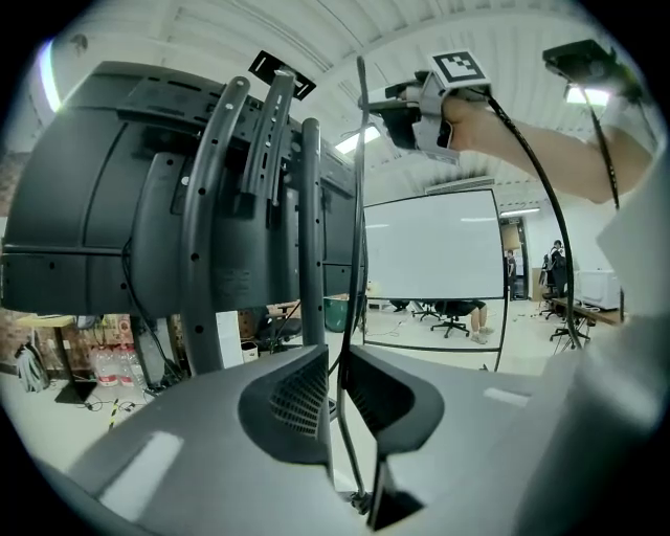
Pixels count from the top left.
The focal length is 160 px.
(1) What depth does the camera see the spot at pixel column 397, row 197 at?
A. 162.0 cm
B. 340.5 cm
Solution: B
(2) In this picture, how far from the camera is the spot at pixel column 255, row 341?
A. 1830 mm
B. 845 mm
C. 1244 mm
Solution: A
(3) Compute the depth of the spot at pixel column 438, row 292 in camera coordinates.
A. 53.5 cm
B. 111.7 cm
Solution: B
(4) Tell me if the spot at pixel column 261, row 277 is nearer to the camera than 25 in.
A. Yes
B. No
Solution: A
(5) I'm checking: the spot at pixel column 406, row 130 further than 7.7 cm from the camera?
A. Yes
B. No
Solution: A
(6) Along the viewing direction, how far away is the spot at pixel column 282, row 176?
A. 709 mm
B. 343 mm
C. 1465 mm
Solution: B
